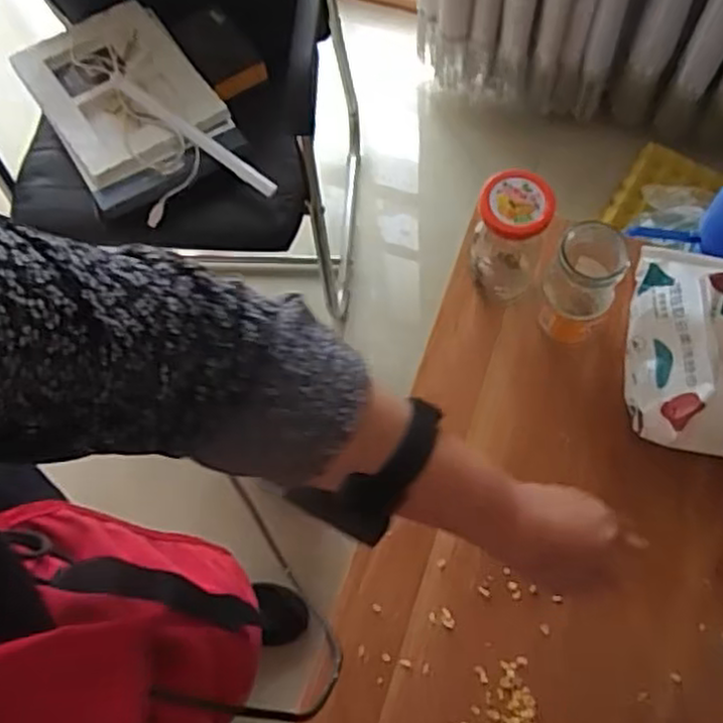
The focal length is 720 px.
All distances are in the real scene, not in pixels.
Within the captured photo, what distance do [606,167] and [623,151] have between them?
0.053 metres

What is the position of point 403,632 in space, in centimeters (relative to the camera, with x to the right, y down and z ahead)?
(3.5, 21.1, 56.9)

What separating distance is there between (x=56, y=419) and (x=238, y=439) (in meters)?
0.098

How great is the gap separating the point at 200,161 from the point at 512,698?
0.848 m

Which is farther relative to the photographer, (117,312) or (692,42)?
(692,42)

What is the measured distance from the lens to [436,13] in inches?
63.60

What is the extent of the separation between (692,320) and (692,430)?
9.1cm

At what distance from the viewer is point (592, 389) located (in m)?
0.622

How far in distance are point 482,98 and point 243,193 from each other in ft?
2.681

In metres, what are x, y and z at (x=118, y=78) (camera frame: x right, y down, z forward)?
(-0.365, -0.433, 1.129)

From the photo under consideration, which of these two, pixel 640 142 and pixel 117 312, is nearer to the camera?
pixel 117 312

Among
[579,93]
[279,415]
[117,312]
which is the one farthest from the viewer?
[579,93]

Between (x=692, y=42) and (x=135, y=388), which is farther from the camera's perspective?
(x=692, y=42)

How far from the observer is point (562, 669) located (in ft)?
1.804

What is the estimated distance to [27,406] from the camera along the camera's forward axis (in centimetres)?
28.1

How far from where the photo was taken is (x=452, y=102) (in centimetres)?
170.3

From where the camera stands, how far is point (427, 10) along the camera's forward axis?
1620 mm

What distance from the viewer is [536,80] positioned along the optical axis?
1537 mm

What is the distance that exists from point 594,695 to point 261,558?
0.902 metres

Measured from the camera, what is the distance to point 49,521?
0.490 metres

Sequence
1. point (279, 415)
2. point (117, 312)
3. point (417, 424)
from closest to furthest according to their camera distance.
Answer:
point (117, 312)
point (279, 415)
point (417, 424)

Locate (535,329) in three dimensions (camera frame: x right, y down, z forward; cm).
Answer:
(15.9, -3.0, 63.9)

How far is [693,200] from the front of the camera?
42.36 inches
